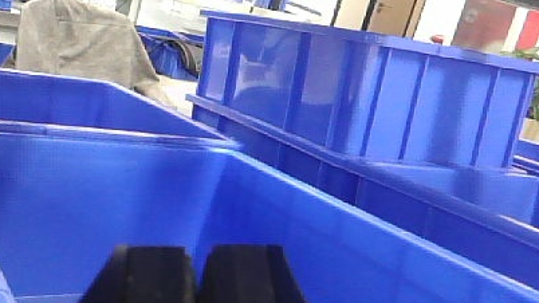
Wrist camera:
The deep blue bin at (370,95) has a width of fifteen centimetres.
The depth of the deep blue bin at (370,95) is seventy-nine centimetres.
The real-world length of the deep blue bin at (370,95) comes to approximately forty-eight centimetres.
